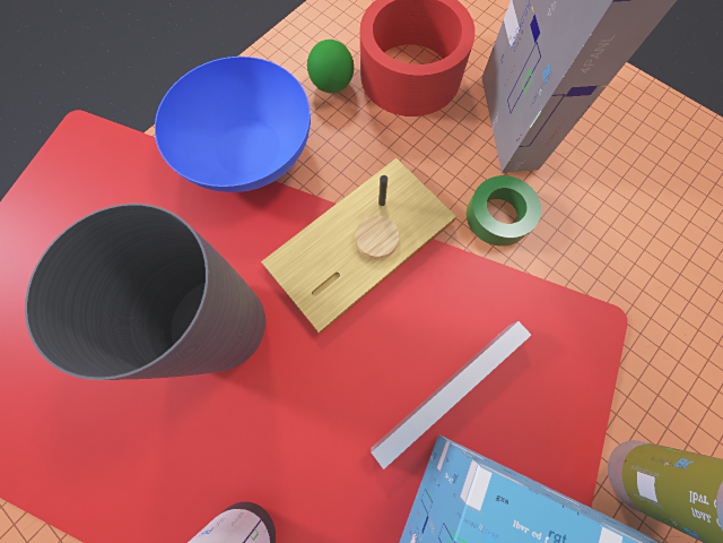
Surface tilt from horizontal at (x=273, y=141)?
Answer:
roughly 2°
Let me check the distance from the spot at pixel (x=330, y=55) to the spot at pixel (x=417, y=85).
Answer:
roughly 3.1 inches
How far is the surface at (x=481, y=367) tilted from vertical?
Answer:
roughly 90°
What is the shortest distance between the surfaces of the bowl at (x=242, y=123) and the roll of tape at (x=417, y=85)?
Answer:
roughly 2.4 inches
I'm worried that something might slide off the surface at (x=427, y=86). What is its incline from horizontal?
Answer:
roughly 90°
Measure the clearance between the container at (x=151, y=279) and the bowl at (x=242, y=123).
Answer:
roughly 2.3 inches
